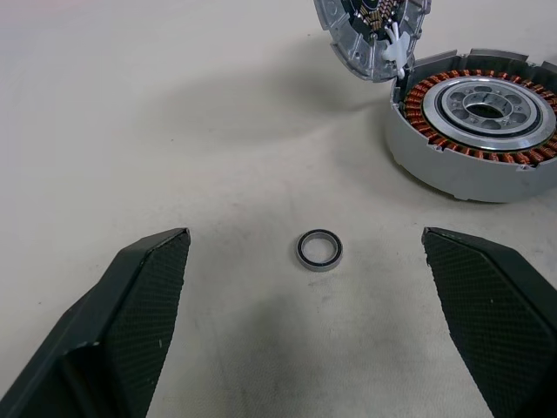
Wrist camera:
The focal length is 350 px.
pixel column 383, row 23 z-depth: 168 mm
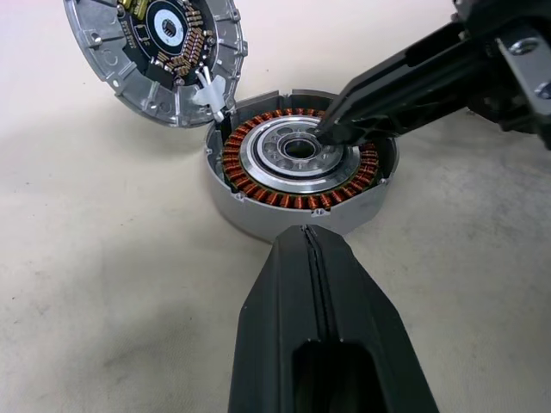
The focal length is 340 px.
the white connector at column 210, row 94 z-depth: 161 mm
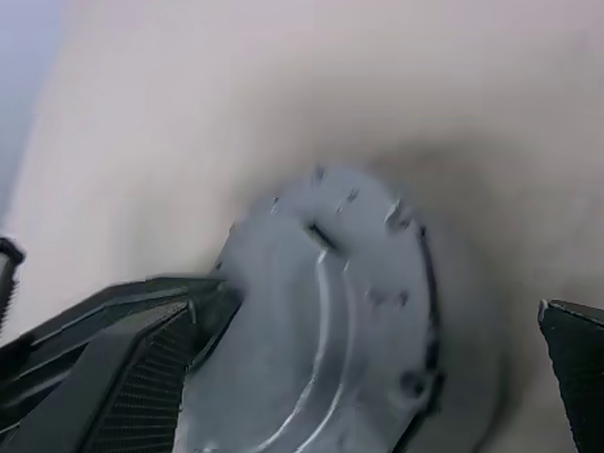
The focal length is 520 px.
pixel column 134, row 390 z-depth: 72 mm
